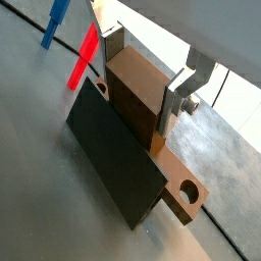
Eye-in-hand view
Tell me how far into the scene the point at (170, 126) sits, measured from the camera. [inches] roughly 5 in
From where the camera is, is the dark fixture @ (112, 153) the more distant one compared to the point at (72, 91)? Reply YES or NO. NO
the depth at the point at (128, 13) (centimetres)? roughly 78 cm
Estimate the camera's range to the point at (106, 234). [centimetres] roughly 12 cm
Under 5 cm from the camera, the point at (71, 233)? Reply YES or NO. NO
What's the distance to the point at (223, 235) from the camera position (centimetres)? roughly 30 cm
